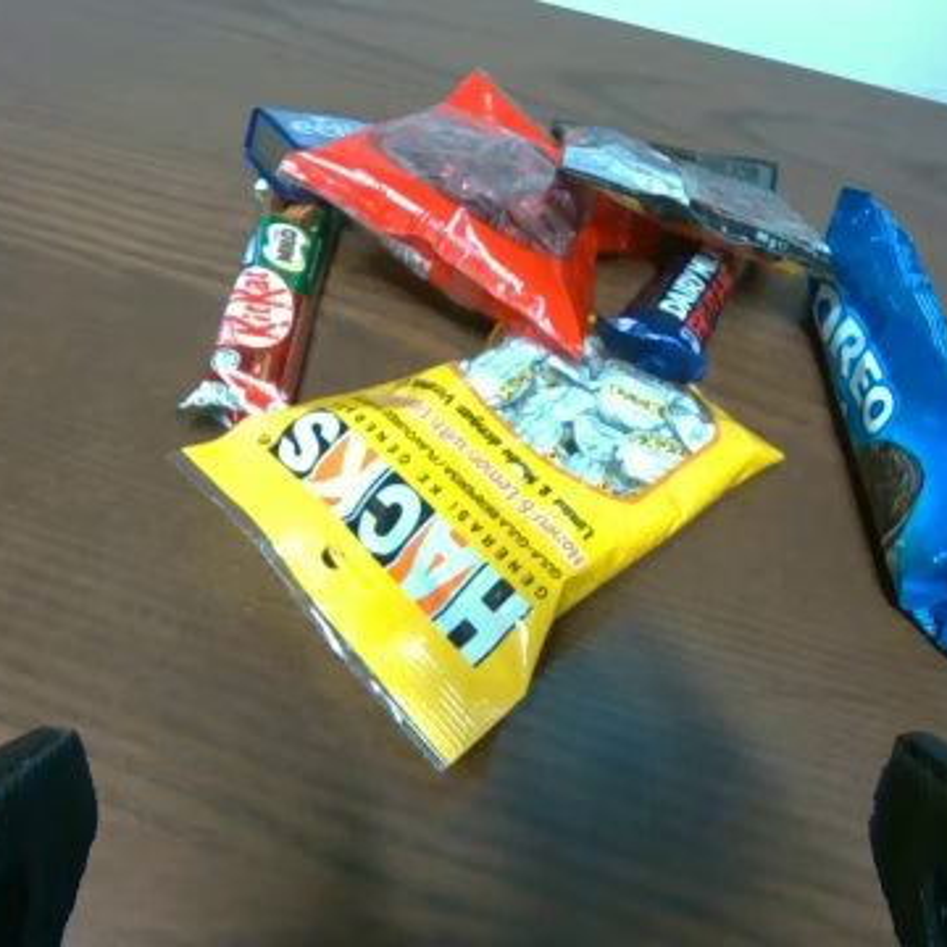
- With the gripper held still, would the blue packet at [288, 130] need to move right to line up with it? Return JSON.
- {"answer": true}
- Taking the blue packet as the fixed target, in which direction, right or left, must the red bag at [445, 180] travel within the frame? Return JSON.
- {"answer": "left"}
